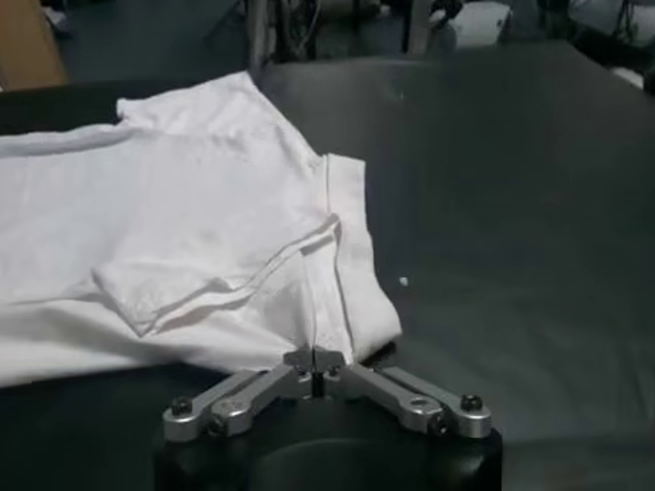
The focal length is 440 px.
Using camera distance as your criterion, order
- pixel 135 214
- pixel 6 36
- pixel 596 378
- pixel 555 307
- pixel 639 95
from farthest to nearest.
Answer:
pixel 6 36, pixel 639 95, pixel 135 214, pixel 555 307, pixel 596 378

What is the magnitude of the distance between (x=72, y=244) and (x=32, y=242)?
32 millimetres

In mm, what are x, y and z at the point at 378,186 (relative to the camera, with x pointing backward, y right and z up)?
(-375, 42, 50)

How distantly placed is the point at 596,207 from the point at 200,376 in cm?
31.4

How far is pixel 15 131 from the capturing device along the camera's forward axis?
0.465 m

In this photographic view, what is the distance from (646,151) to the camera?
1.330 feet

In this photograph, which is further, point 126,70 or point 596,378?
point 126,70

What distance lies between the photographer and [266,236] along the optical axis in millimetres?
287

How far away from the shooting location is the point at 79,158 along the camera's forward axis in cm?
39.0

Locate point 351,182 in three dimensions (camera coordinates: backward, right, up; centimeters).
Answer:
(-33.0, 1.7, 4.7)

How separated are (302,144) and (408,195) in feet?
0.329

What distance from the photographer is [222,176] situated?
35.2cm

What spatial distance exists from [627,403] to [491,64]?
0.444m

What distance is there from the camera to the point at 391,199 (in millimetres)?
362

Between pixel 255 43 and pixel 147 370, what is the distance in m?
2.450

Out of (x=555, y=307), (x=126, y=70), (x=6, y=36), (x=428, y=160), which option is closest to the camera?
(x=555, y=307)

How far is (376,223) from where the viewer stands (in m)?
0.337

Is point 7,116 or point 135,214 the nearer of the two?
point 135,214

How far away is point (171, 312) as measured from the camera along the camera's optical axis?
0.250 metres

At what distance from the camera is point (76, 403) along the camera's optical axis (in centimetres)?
23.1

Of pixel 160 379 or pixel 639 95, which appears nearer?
pixel 160 379

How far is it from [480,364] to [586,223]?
15.9cm

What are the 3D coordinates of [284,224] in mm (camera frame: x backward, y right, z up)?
(-292, -29, 14)
